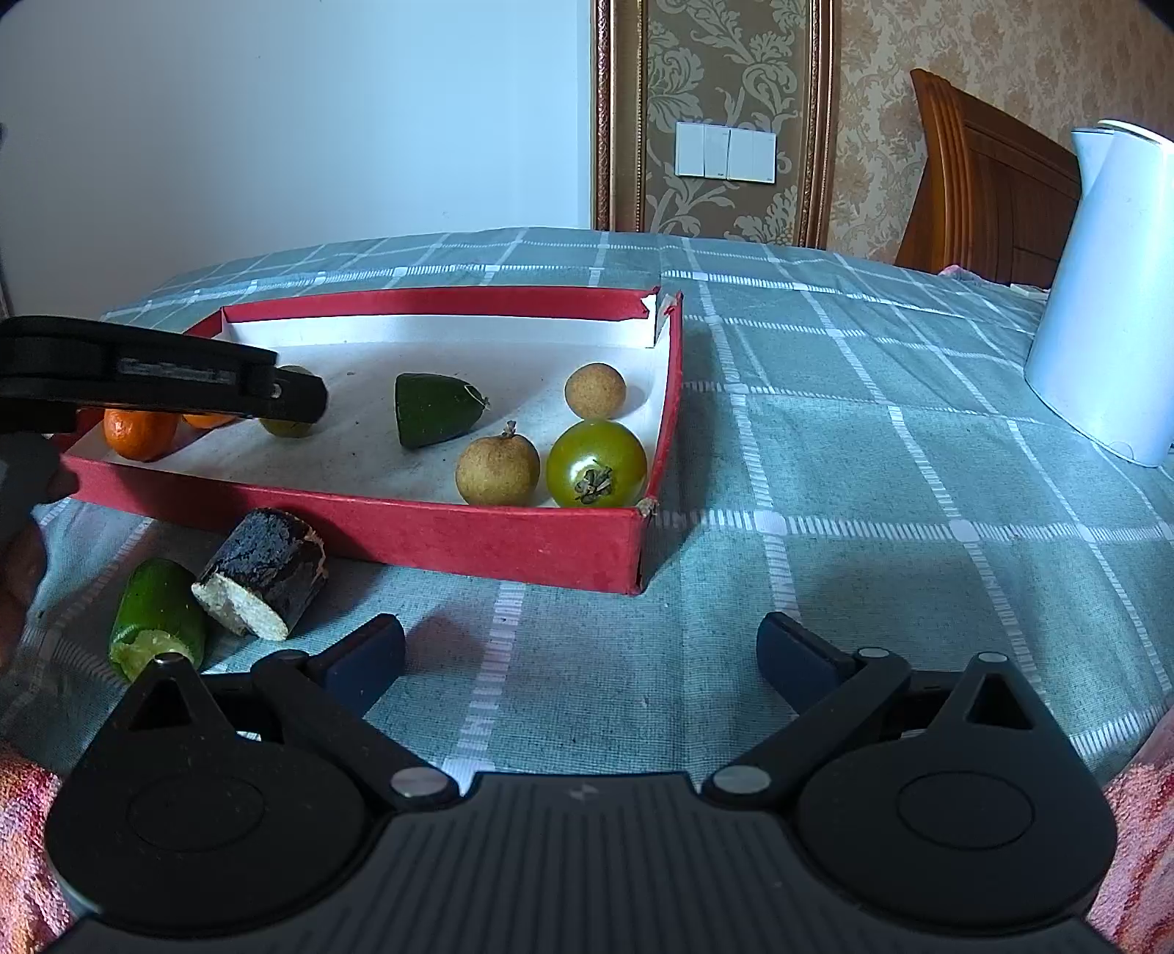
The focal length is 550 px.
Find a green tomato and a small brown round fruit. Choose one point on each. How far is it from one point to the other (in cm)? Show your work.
Green tomato: pixel (596, 465), depth ≈ 17.3 cm
Small brown round fruit: pixel (495, 468), depth ≈ 18.0 cm
Offset across the image ≈ 3.3 cm
Depth offset = 18.0 - 17.3 = 0.7 cm
Total distance = √(offset across the image² + depth offset²) = √(3.3² + 0.7²) = 3.4 cm
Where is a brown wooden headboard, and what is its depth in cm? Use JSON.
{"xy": [996, 200], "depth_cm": 73.8}
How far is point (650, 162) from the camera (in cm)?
71.1
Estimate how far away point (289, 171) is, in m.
0.688
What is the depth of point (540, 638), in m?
0.154
